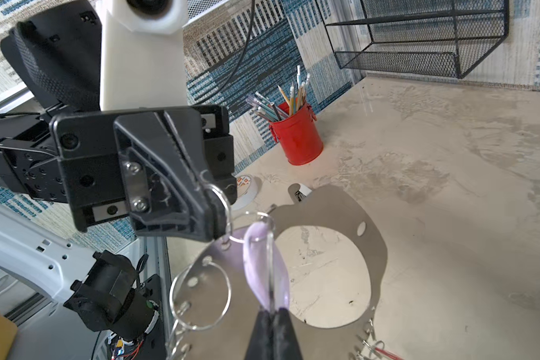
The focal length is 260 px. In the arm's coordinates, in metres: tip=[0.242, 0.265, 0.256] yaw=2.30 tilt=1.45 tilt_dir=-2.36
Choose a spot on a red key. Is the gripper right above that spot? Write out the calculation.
Red key: at (387, 354)
Going straight down, the gripper lands: below the picture
Offset right in the picture ≈ 0.017 m
Offset up in the picture ≈ 0.082 m
Picture right, in the arm's axes = (cos(yaw), sin(yaw)) = (cos(2.30), sin(2.30)) = (-0.666, 0.746)
Picture up, in the arm's axes = (-sin(yaw), cos(yaw)) = (-0.746, -0.666)
Move = offset right × picture right + offset up × picture up = 0.017 × (-0.666, 0.746) + 0.082 × (-0.746, -0.666) = (-0.072, -0.042) m
New position = tip + move = (0.242, 0.265) + (-0.072, -0.042) = (0.170, 0.223) m
Distance to move = √((-0.072)² + (-0.042)²) = 0.083 m
Lined up (within 0.02 m)? 0.083 ≥ 0.02, so no
